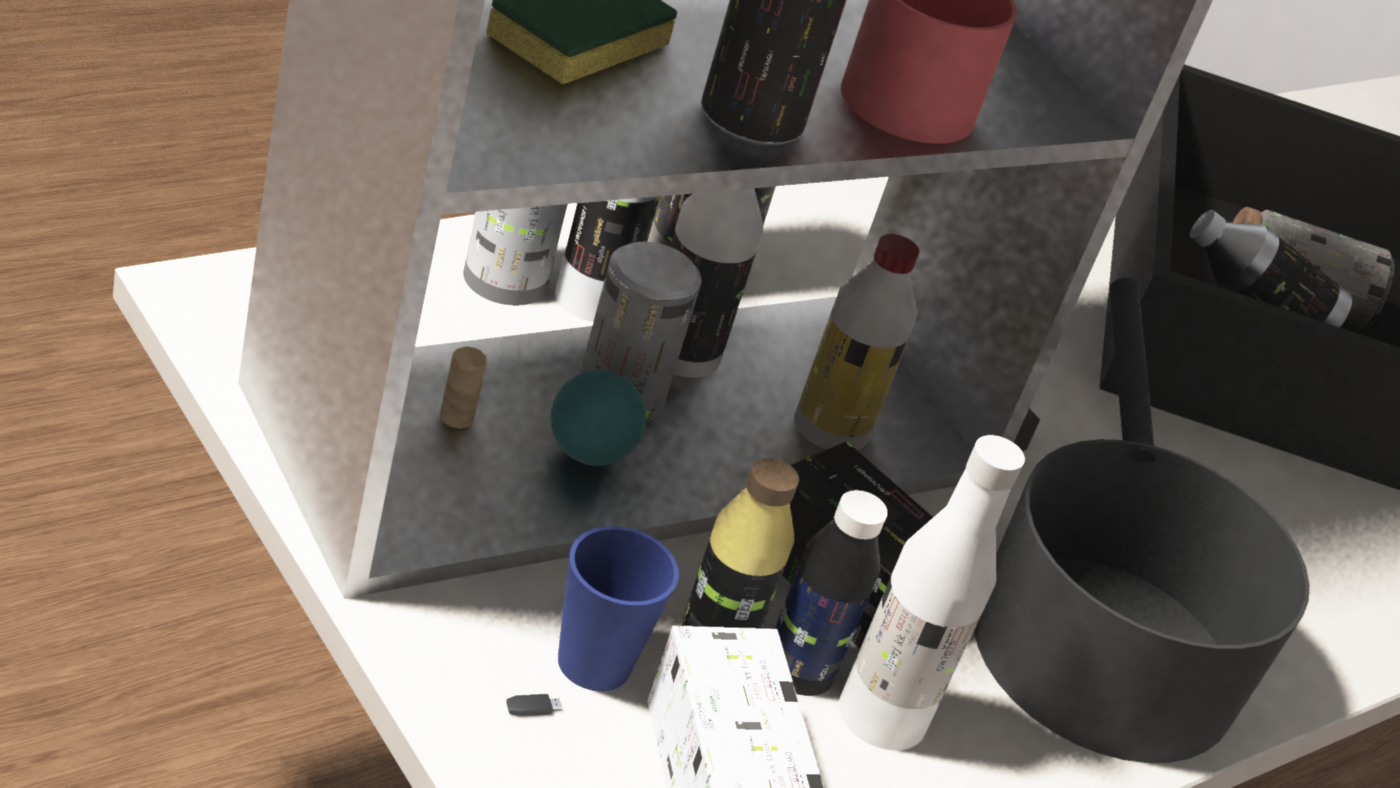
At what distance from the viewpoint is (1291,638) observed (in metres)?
1.472

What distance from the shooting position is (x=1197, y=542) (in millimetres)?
1438

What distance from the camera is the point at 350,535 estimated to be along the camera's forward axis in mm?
1243

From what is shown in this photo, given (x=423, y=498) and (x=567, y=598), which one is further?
(x=423, y=498)

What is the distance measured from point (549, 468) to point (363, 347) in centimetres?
24.3

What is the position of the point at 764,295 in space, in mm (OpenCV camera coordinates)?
(53, -81, 1649)

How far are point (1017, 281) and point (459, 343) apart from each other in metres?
0.413

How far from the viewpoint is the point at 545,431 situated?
56.02 inches

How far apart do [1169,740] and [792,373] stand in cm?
41.2

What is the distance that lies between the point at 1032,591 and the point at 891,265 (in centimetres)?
25.2

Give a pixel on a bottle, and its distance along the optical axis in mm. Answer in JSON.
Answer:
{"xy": [831, 592], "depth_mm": 1246}

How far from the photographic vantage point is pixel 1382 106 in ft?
7.348

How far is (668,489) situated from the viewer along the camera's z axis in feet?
4.616

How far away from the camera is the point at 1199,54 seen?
363.8 centimetres

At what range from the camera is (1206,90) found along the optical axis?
6.252ft

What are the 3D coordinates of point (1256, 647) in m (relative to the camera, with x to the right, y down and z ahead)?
(0.355, 0.162, 1.275)

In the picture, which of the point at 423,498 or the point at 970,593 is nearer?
the point at 970,593

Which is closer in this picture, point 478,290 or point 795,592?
point 795,592

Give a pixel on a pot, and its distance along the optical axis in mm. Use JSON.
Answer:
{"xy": [1148, 570], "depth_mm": 1470}
